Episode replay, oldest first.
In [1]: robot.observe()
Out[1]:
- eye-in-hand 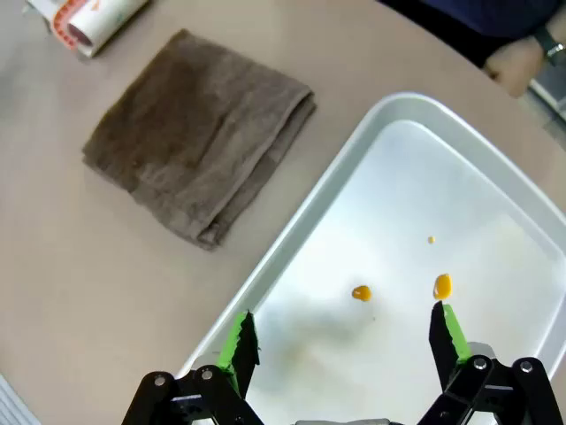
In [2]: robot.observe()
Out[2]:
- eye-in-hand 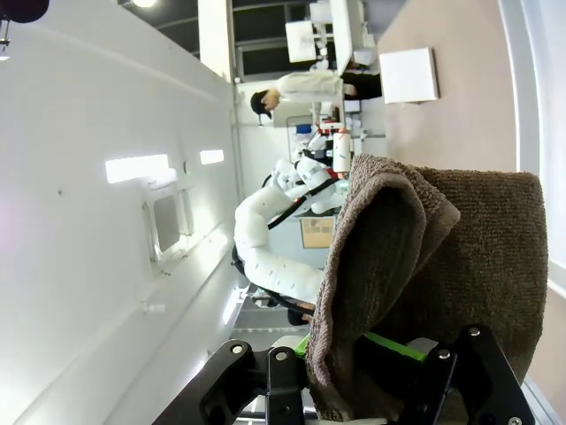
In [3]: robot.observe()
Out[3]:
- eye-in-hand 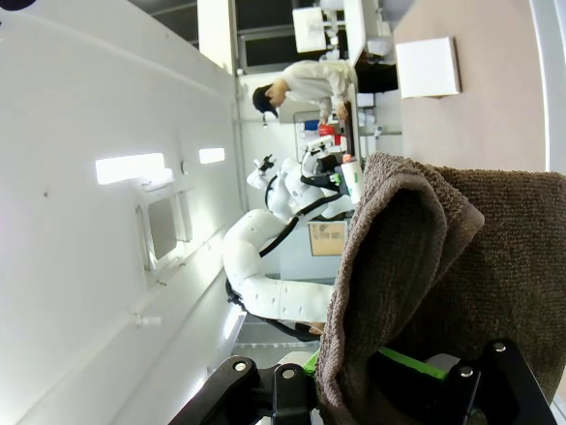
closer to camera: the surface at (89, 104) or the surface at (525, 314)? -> the surface at (525, 314)
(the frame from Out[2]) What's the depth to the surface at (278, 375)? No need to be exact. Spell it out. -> ten centimetres
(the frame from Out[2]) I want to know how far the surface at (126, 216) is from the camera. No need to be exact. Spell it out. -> two hundred forty-seven centimetres
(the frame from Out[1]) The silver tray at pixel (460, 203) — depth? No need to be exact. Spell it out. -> twenty-five centimetres
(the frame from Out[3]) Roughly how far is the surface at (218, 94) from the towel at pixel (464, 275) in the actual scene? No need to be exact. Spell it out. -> five hundred forty-seven centimetres
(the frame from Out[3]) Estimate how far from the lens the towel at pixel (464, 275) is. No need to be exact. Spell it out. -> thirteen centimetres
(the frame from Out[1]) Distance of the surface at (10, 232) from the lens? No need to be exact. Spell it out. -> twenty-six centimetres
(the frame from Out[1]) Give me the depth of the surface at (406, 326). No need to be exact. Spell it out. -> twenty-four centimetres
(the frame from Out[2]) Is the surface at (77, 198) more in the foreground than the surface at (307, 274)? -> no
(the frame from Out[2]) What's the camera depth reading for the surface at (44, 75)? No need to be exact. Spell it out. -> one hundred forty-eight centimetres
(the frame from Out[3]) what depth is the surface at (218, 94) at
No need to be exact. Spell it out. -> five hundred seventeen centimetres
